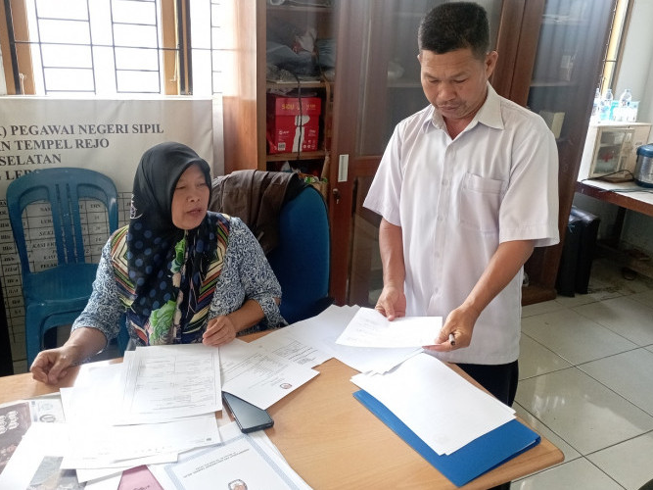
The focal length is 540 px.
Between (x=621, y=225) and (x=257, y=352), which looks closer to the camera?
(x=257, y=352)

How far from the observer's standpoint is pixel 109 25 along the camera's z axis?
2.41 meters

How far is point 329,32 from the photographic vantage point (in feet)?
7.68

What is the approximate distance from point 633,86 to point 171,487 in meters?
4.06

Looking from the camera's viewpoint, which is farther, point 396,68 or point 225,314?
point 396,68

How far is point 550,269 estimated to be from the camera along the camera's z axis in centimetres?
342

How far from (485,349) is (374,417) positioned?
539 millimetres

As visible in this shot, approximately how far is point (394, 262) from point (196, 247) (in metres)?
0.57

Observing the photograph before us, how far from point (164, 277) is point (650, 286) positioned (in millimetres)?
3516

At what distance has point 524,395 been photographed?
98.6 inches

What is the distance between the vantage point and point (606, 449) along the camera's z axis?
2171mm

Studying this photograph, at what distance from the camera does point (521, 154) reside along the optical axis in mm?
1341

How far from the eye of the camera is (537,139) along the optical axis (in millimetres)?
1323

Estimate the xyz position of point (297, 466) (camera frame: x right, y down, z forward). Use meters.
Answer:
(-0.05, 0.39, 0.96)

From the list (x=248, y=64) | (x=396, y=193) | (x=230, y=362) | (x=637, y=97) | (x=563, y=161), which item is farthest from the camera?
(x=637, y=97)

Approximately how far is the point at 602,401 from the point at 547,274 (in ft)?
3.64

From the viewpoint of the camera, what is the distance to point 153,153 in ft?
4.63

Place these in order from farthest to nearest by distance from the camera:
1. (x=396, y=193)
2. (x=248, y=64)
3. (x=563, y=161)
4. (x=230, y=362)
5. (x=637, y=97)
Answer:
(x=637, y=97)
(x=563, y=161)
(x=248, y=64)
(x=396, y=193)
(x=230, y=362)

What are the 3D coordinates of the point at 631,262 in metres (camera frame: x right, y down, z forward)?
(2.17, 0.12, 3.85)

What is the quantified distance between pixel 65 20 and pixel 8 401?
1848 millimetres

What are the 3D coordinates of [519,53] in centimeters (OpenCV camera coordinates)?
(98, -97, 274)

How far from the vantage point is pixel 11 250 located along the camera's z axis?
2.30 m
